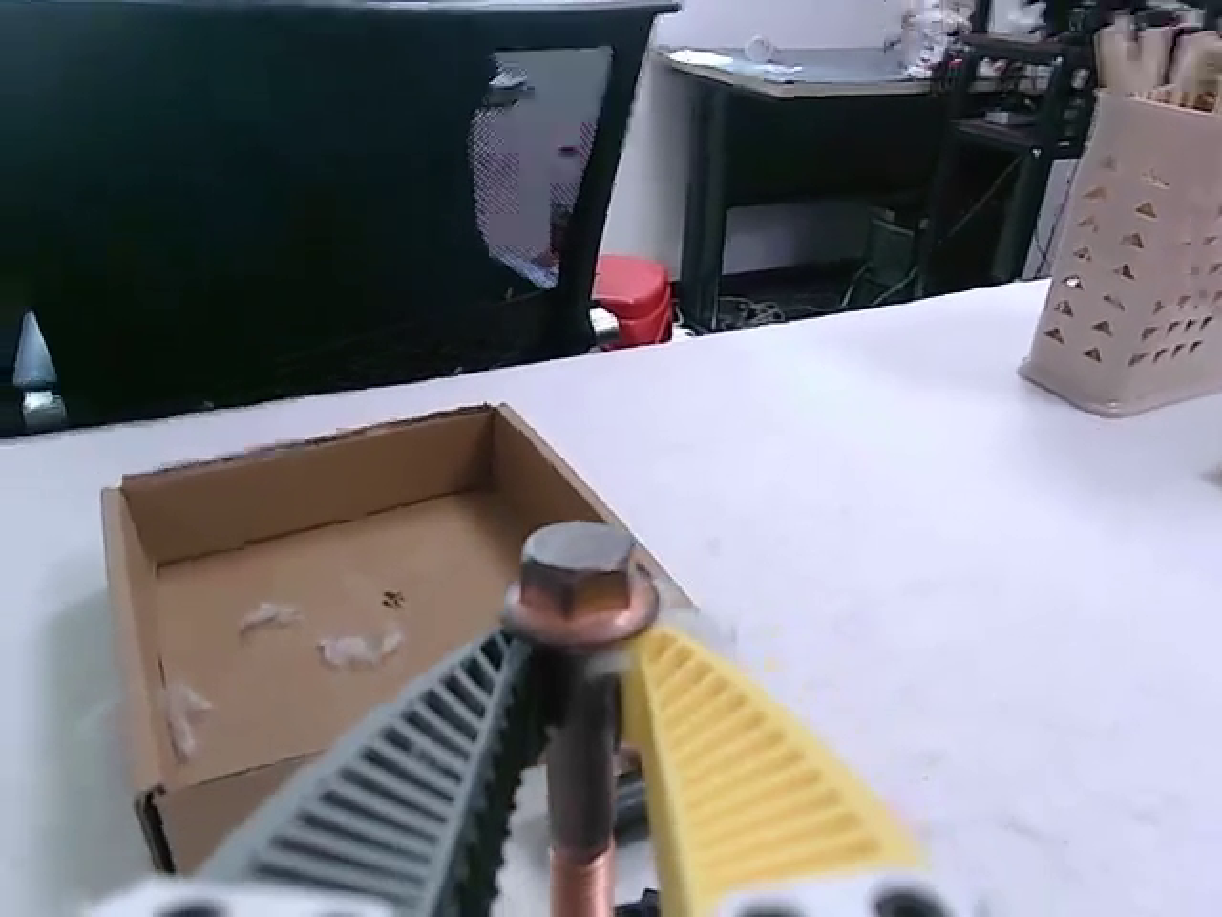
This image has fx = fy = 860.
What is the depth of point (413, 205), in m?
0.667
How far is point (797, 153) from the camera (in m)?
2.345
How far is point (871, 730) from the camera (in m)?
0.319
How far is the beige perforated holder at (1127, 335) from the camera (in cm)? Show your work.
Actual span ≈ 17.5 cm
Edges: (1111, 414), (1195, 110)
Span in the image = sqrt((1195 - 1111)^2 + (414 - 110)^2) = 315 px
Distance = focal length * actual span / span in the image = 860 * 17.5 / 315 = 47.8 cm
